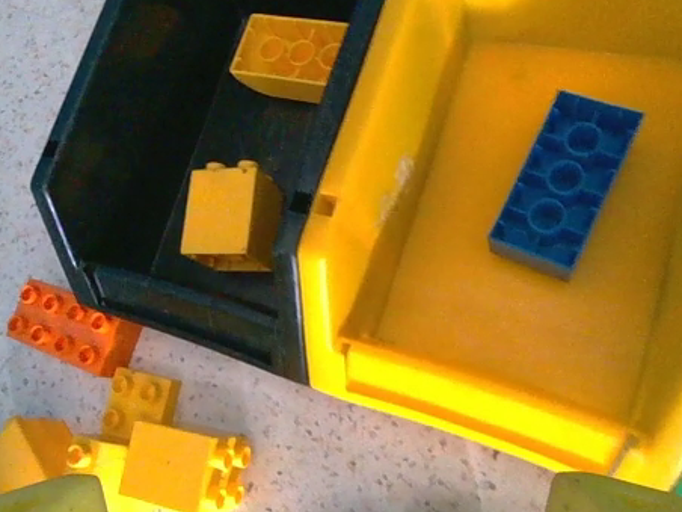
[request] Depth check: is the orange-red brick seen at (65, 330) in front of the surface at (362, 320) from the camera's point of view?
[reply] no
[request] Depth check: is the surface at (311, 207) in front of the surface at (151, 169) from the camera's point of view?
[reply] yes
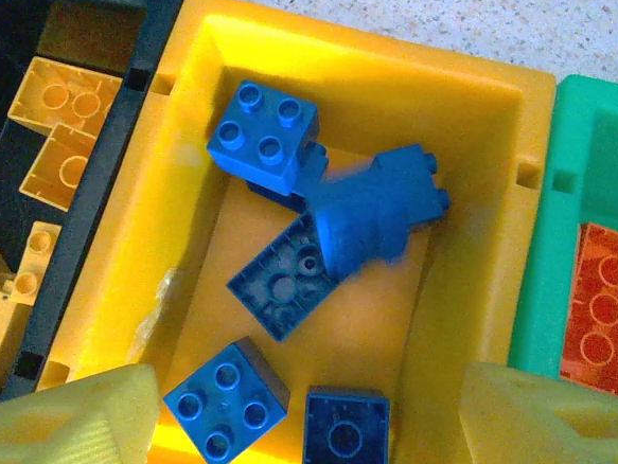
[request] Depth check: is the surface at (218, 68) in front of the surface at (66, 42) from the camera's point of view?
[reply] yes
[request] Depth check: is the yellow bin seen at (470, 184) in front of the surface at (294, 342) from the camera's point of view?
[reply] yes
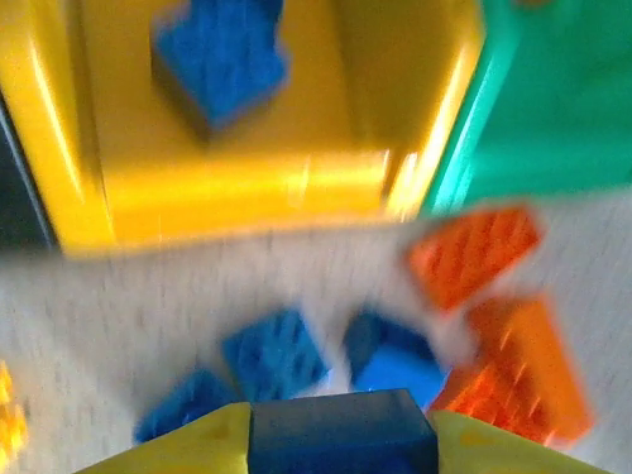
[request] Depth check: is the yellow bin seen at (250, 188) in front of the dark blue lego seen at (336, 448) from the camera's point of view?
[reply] no
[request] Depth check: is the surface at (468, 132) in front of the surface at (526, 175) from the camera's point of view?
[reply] yes
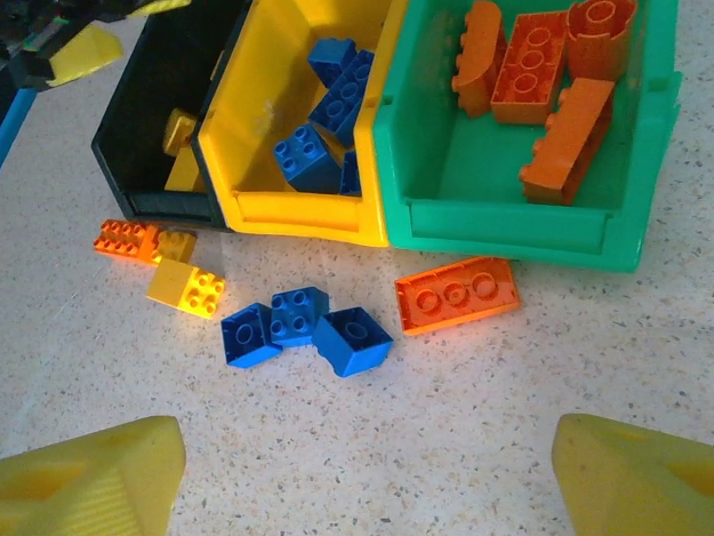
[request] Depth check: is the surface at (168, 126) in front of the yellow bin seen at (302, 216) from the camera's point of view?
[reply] no
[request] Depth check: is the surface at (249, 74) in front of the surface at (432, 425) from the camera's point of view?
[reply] no
